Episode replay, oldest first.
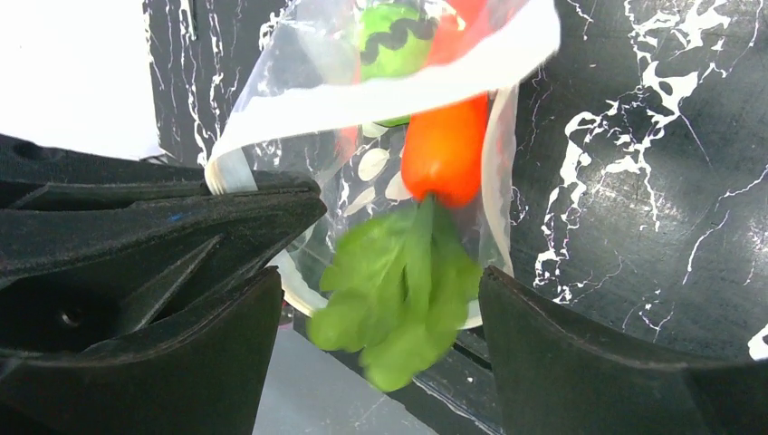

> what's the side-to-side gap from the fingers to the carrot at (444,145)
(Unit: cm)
right 3.3
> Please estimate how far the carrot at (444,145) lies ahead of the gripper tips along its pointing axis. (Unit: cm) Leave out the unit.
7.7
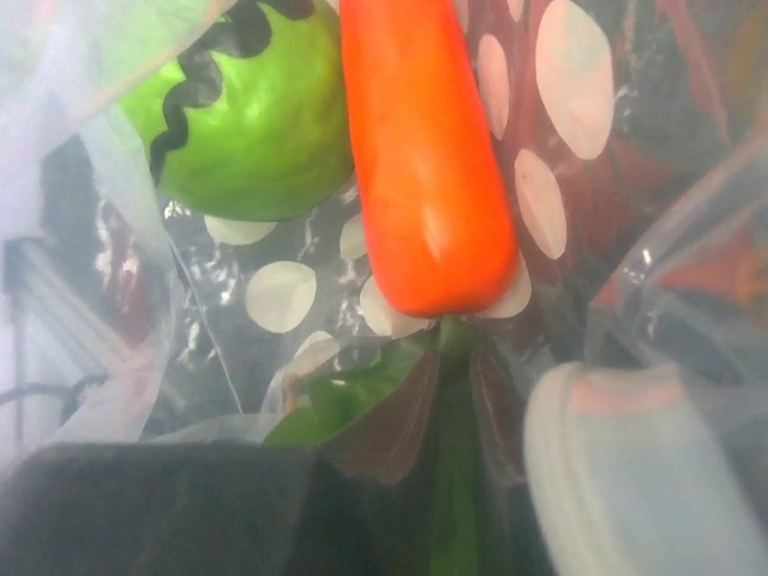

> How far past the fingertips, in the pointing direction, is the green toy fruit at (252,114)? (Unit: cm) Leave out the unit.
5.4
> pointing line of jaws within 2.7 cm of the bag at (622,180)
No
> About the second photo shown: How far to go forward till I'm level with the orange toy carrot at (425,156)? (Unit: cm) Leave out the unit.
4.5
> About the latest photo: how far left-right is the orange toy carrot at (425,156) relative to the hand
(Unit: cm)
left 0.8
